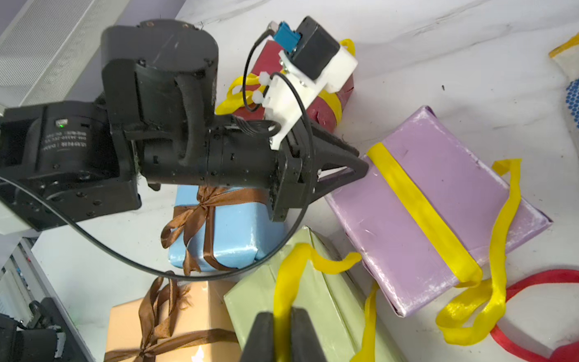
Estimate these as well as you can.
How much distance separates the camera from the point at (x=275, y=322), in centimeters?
approximately 9.1 centimeters
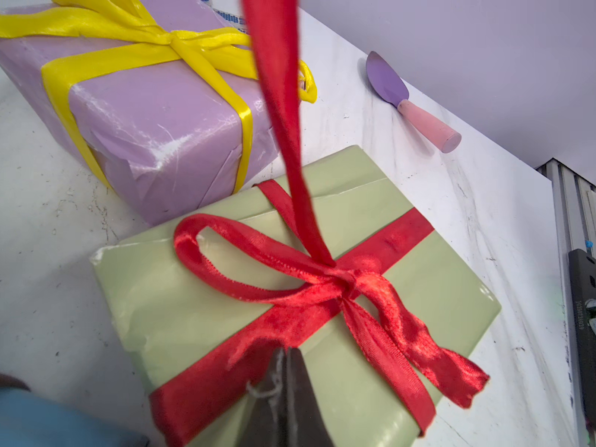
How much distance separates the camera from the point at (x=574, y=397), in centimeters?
approximately 21.8 centimeters
